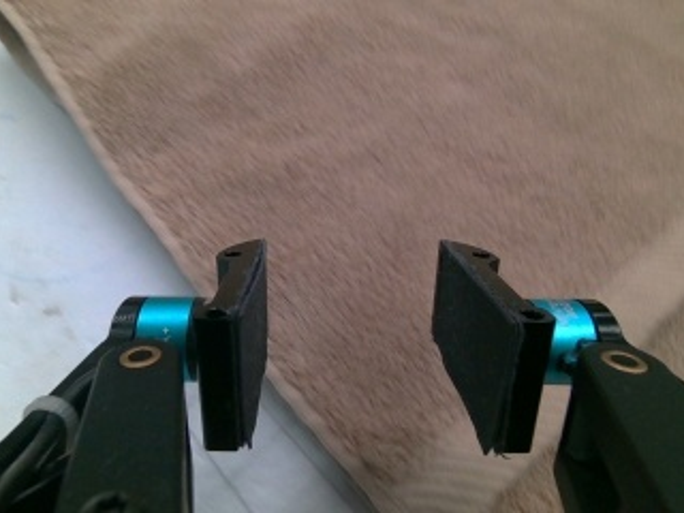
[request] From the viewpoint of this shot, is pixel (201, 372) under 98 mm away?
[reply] yes
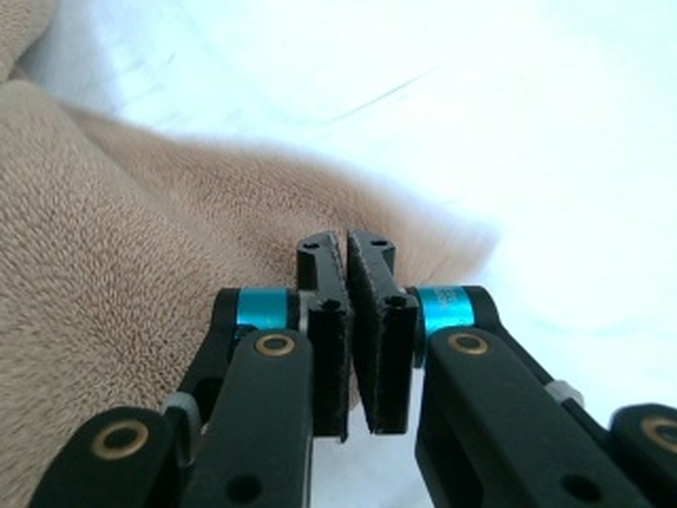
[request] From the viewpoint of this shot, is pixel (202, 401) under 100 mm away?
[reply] yes
